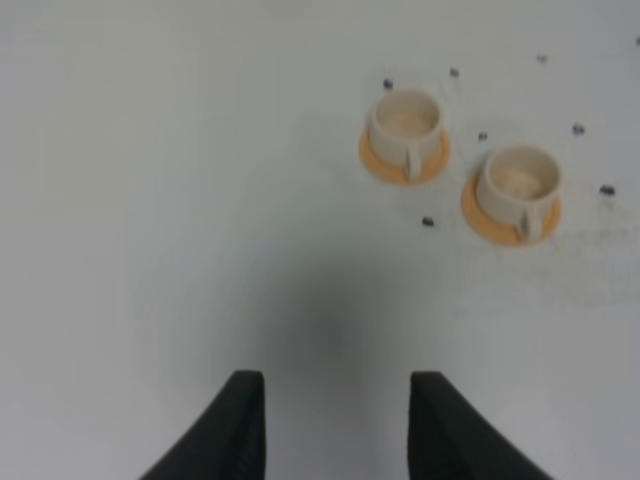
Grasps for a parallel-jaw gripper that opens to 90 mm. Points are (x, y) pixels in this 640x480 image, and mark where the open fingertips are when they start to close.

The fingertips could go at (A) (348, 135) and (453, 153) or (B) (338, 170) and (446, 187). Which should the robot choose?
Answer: A

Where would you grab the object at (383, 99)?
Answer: [[352, 130], [453, 138]]

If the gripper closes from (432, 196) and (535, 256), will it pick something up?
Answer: No

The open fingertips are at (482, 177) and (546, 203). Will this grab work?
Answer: No

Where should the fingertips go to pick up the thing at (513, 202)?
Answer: [[467, 164], [560, 224]]

